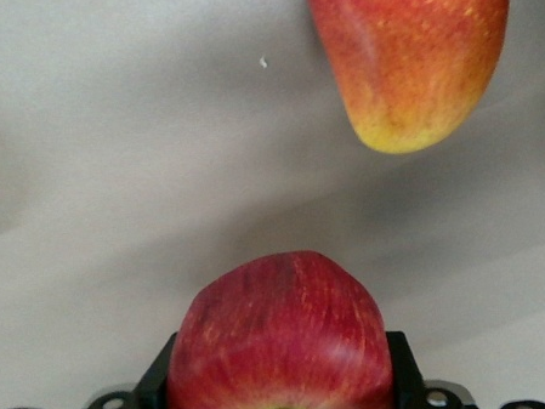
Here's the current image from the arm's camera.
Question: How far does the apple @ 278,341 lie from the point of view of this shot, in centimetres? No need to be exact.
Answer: 12cm

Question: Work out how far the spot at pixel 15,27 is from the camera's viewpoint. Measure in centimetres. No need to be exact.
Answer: 18cm

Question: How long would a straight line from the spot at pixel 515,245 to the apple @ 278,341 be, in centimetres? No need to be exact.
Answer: 16cm

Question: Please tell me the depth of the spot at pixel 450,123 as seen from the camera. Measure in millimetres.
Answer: 149mm

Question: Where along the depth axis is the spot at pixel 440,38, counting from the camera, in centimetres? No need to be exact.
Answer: 13cm

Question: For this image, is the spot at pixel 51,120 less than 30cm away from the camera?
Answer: Yes

